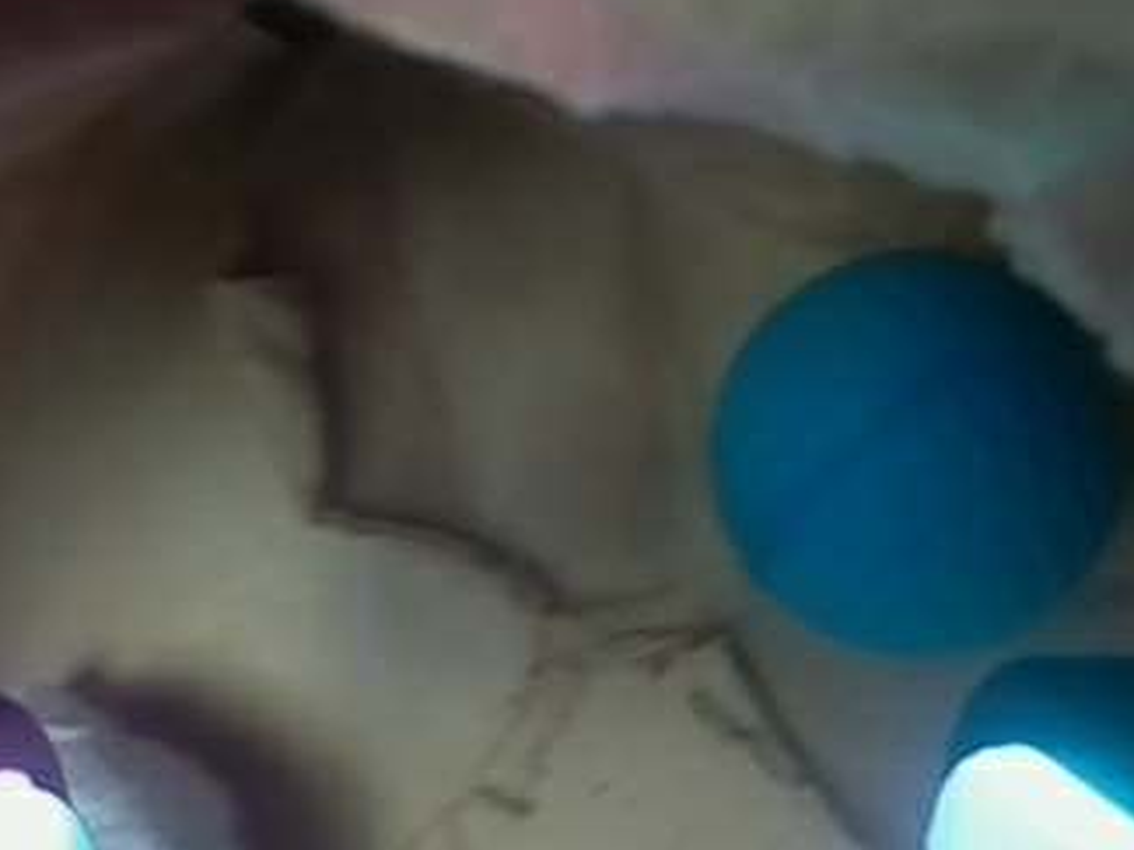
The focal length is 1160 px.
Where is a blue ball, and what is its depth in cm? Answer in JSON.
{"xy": [918, 421], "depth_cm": 10.3}
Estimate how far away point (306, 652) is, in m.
0.141
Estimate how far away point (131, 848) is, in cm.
11.7
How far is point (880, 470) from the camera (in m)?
0.104
